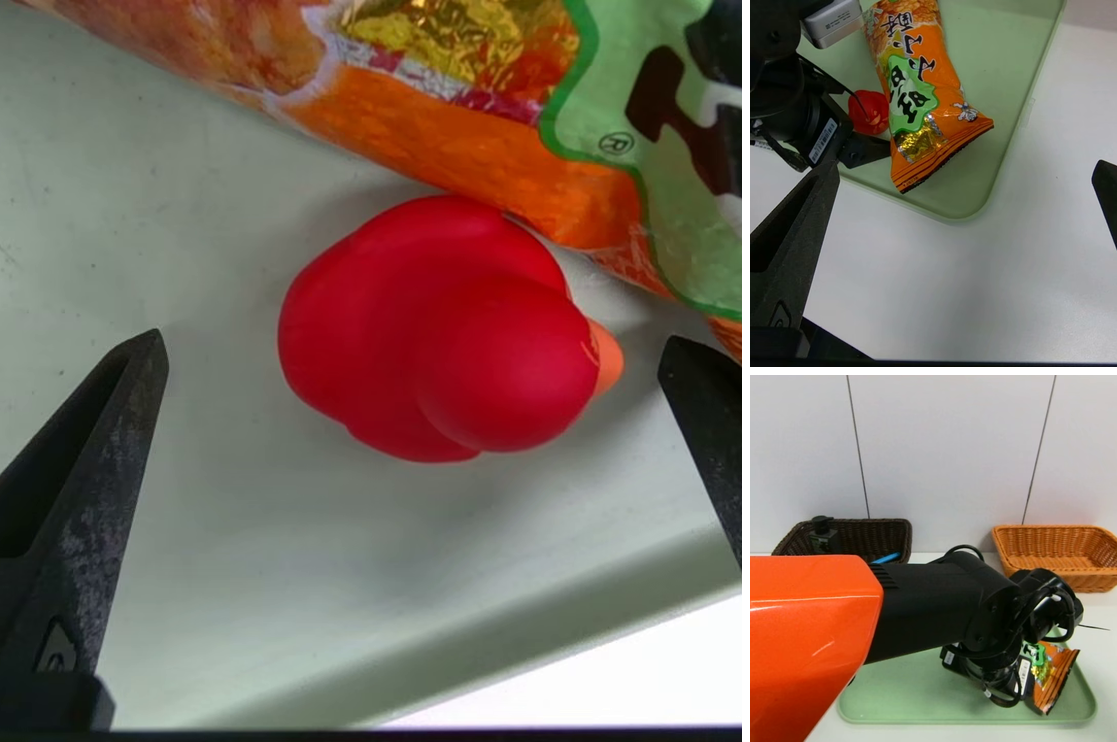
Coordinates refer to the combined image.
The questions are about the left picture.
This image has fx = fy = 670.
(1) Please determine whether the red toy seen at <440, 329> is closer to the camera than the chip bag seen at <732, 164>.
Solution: No.
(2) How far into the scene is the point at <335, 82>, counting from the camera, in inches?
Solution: 3.2 in.
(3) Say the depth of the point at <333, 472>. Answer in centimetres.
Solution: 13.8 cm.
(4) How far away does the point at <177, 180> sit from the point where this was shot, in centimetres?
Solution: 12.1 cm.
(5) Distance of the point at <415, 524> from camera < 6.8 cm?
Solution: No.
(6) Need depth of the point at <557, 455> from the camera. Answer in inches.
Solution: 5.4 in.
